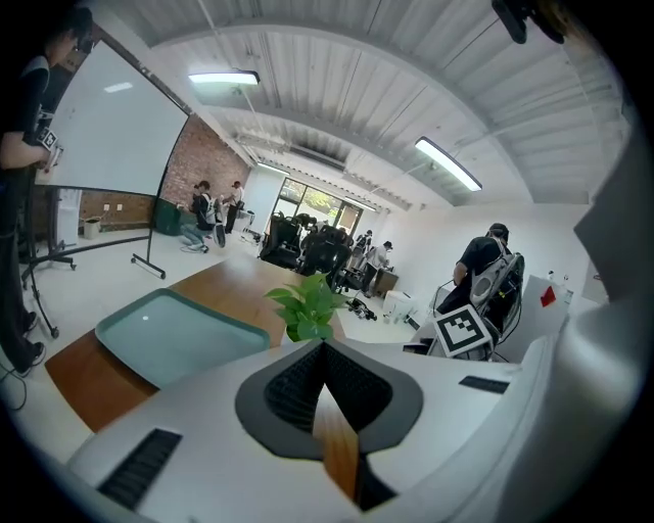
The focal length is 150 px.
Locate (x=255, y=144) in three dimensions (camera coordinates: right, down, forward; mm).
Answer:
(-1896, -3171, 3461)

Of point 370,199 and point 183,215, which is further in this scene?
point 370,199

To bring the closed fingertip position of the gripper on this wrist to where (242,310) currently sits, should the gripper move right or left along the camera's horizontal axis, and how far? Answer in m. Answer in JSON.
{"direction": "left", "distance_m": 0.268}

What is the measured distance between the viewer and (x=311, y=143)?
3.29 m

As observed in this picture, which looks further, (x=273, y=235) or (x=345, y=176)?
(x=345, y=176)

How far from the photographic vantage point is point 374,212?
496.4 centimetres

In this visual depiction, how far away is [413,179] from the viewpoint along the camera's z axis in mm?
2749

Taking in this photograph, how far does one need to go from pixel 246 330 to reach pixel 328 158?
13.021ft

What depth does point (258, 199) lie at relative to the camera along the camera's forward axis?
4.75 m

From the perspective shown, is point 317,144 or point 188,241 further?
point 317,144

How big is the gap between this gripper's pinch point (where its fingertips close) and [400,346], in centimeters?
16.6

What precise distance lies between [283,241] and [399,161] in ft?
9.04

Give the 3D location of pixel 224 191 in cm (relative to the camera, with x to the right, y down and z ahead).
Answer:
(-311.7, -211.5, 406.9)

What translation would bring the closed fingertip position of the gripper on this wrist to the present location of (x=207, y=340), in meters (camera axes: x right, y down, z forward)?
(-0.273, 0.131, 0.167)

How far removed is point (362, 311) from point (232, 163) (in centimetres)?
537.3

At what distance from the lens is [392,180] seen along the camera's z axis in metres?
3.56

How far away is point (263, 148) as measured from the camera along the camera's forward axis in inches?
138.29

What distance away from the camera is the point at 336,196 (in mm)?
4783

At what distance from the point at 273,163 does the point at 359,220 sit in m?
3.44

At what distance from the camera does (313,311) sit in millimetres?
319

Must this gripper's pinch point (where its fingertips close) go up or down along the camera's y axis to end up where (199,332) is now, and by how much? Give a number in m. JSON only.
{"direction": "down", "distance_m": 0.117}

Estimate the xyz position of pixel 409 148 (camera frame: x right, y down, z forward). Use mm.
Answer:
(1485, -1964, 2182)

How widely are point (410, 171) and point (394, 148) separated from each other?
53.8cm

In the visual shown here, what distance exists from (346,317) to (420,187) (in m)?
3.46

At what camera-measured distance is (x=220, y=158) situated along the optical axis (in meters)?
3.29

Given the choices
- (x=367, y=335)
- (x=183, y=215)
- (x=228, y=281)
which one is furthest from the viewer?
(x=183, y=215)

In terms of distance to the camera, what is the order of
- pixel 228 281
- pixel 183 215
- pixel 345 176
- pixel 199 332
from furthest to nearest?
1. pixel 345 176
2. pixel 183 215
3. pixel 228 281
4. pixel 199 332
